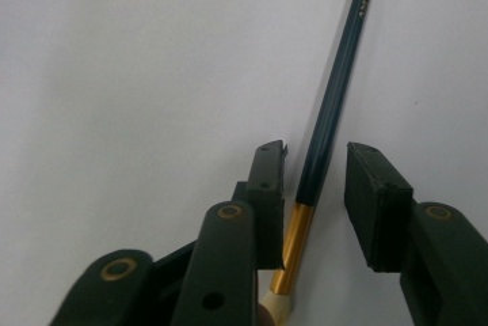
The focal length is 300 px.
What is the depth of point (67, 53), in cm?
12.1
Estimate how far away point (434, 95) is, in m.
0.113
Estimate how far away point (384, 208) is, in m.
0.073
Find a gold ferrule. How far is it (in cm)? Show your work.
Location: (302, 212)
Opposite edges: (280, 293), (304, 205)
Span in the image = √((304 − 280)² + (293 − 205)²) = 91 px
Real span ≈ 3.5 cm
Distance from the camera = focal length × real span / span in the image = 300 × 3.5 / 91 = 11.5 cm
